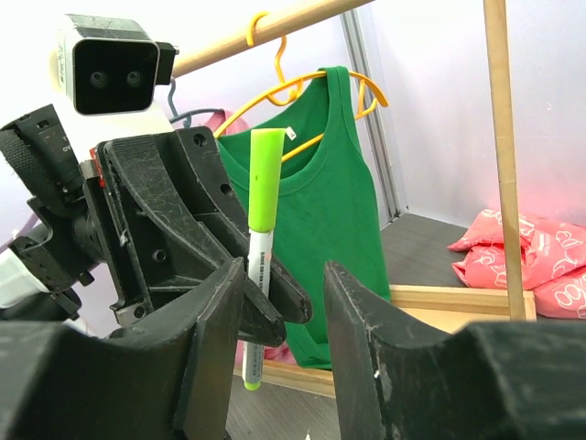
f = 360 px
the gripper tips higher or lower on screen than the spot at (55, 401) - higher
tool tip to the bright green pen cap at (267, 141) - 2 in
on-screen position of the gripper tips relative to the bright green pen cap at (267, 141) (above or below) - below
